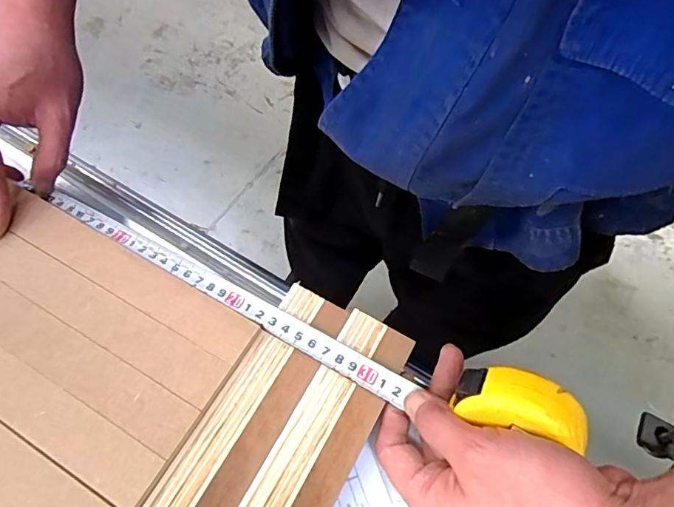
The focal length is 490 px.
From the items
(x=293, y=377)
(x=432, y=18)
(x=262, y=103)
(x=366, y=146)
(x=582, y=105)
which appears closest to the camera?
(x=582, y=105)

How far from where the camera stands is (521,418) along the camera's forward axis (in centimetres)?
24.1

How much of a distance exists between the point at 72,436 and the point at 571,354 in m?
1.28

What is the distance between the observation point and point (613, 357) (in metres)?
1.28

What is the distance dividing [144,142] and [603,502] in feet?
5.09

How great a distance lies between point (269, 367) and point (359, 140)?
14.9cm

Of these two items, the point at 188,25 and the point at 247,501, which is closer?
the point at 247,501

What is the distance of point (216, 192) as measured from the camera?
4.799ft

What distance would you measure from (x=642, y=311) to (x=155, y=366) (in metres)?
1.43

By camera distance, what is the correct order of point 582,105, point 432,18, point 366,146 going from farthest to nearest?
1. point 366,146
2. point 432,18
3. point 582,105

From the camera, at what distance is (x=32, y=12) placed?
0.32 metres

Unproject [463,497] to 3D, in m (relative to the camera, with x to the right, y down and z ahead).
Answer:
(0.059, 0.114, 0.230)

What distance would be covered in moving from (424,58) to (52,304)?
26.7 cm

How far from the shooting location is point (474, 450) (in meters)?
0.23

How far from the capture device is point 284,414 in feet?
0.95

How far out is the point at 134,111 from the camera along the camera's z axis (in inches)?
61.05

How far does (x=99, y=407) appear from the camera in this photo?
27.8 cm

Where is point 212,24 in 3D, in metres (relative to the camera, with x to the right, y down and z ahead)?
(-0.451, -0.827, 1.758)

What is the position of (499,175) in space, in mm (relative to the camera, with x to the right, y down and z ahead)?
(77, -37, 233)

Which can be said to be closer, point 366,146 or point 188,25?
point 366,146

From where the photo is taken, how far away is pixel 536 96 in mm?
198

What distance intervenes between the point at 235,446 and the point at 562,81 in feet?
0.81

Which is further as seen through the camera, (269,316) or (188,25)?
(188,25)
